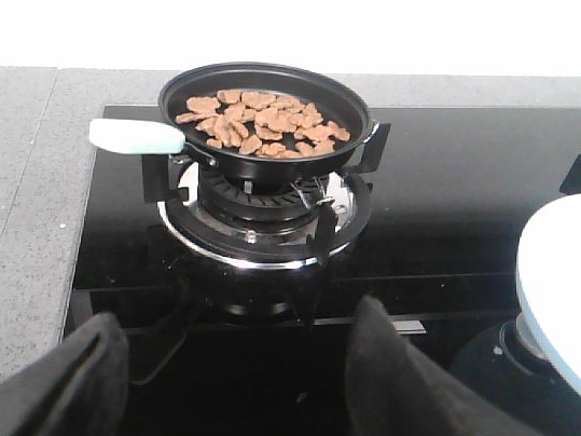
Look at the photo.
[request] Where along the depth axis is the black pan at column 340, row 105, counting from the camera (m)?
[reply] About 0.447 metres from the camera.
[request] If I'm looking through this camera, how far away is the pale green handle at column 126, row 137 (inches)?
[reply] Roughly 11.8 inches.
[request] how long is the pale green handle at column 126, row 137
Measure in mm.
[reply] Best guess, 60 millimetres.
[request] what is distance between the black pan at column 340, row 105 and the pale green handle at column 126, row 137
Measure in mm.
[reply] roughly 215 millimetres
